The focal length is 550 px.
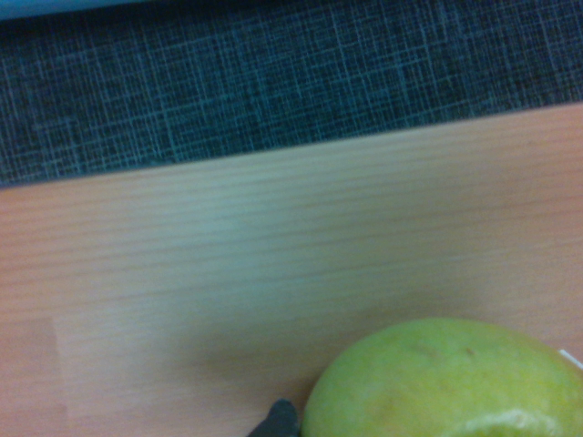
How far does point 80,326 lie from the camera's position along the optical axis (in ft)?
0.47

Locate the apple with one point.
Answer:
[446, 383]

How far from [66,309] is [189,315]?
0.03 metres

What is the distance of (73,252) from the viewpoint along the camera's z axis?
14.3 cm

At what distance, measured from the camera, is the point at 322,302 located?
0.471ft

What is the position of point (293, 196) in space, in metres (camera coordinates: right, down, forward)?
(0.000, -0.004, 0.144)

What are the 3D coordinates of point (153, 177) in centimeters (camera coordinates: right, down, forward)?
(-3.6, -0.9, 14.3)

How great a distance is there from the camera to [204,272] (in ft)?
0.47

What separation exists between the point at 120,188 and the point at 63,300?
0.03m

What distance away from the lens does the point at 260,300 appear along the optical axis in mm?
144

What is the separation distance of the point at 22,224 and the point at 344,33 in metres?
0.38

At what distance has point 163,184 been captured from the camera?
0.471 feet

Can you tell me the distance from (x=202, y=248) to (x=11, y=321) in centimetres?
5.1

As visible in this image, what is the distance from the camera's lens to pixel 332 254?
14.4 cm

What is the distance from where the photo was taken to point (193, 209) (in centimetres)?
14.4
